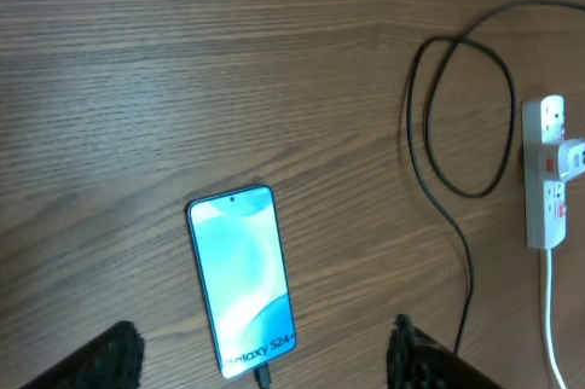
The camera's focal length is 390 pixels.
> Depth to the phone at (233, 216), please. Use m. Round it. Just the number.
0.32
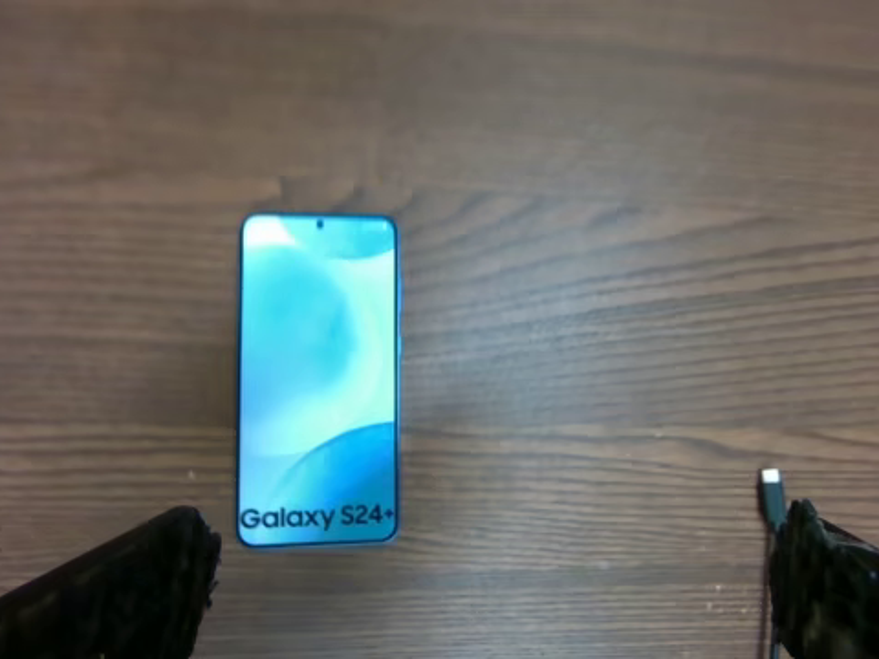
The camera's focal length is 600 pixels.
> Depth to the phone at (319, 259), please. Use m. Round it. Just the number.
0.29
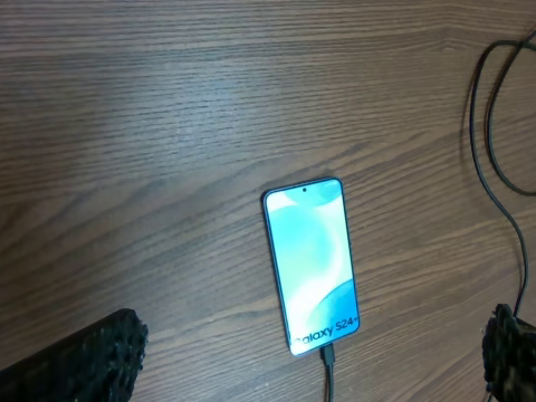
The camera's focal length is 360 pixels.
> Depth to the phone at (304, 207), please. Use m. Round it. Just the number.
0.32
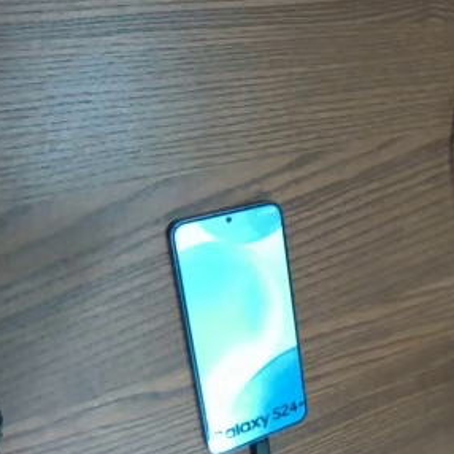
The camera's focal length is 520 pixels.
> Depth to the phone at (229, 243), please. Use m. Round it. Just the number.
0.32
